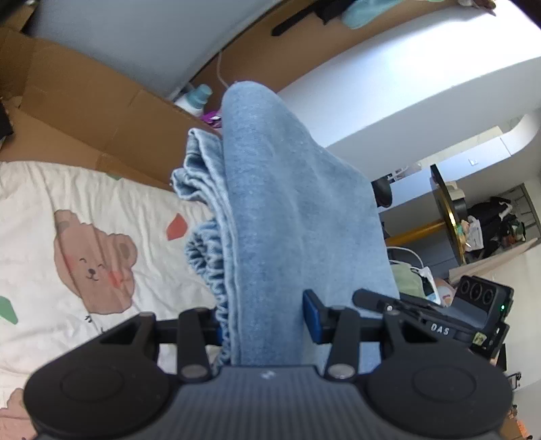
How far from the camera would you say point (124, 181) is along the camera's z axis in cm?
47.3

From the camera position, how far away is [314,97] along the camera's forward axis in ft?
1.973

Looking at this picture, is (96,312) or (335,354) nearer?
(335,354)

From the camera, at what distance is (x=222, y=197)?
0.370 ft

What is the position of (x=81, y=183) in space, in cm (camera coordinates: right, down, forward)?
(-37.4, -10.7, 38.1)

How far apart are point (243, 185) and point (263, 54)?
2.170 ft

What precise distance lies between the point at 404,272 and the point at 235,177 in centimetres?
70.7

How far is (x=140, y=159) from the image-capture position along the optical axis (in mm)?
480

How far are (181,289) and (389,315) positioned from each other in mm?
484

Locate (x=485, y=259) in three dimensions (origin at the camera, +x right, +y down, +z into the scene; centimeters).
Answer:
(215.5, 21.0, 189.6)

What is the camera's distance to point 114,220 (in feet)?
1.390

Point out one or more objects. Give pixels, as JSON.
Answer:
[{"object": "light blue denim garment", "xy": [287, 217]}]

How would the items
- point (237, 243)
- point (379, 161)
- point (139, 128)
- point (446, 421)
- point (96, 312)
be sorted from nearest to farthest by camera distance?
1. point (446, 421)
2. point (237, 243)
3. point (96, 312)
4. point (139, 128)
5. point (379, 161)

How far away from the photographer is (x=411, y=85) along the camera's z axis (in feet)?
1.403

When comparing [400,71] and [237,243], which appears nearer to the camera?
[237,243]

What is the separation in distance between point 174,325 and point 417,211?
8.641 feet

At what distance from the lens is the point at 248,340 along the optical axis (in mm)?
102

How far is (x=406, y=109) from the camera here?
17.36 inches
